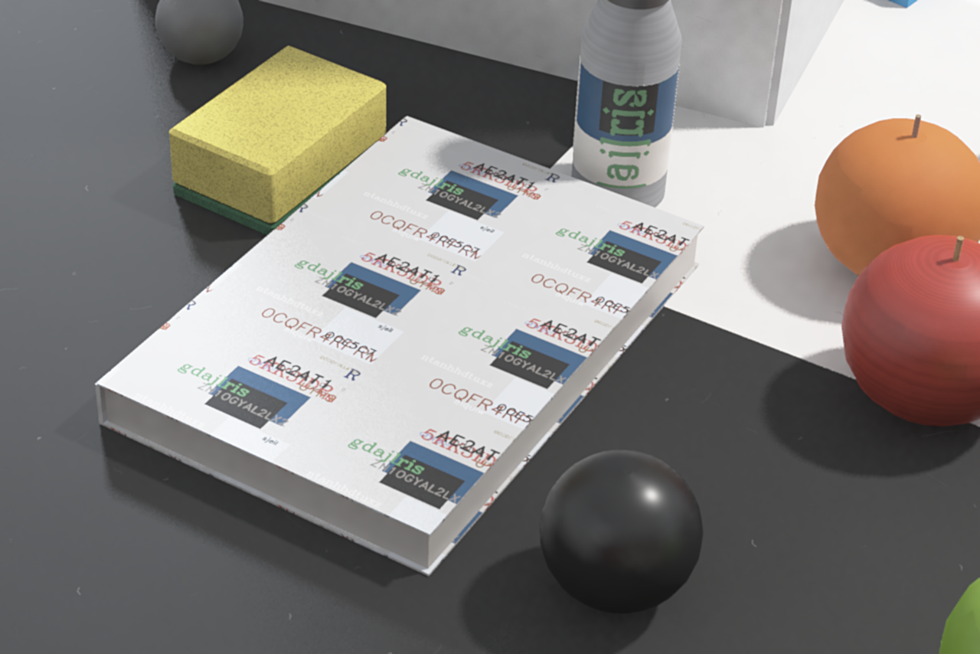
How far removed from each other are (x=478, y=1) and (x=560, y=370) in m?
0.261

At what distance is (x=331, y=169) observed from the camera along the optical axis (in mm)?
930

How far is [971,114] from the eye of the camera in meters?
1.005

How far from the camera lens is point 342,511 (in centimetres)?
76.8

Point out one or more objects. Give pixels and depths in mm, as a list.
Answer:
- book (403, 339): 827 mm

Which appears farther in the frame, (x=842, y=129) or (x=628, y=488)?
(x=842, y=129)

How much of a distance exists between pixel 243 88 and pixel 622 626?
324 mm

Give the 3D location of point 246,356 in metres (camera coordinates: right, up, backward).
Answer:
(-0.094, -0.011, -0.816)

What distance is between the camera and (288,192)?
0.905 meters

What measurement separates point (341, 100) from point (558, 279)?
0.142m

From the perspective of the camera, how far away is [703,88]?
99.0 centimetres

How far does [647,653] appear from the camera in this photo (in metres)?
0.734

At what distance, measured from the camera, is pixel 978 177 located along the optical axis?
2.852ft

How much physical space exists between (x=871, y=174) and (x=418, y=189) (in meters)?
0.190

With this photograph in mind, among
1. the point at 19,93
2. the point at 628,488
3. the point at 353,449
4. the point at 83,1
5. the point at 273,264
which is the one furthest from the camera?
the point at 83,1

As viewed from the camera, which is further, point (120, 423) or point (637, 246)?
point (637, 246)

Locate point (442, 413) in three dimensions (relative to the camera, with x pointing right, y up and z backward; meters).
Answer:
(-0.018, -0.032, -0.794)

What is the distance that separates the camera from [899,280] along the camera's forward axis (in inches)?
31.43
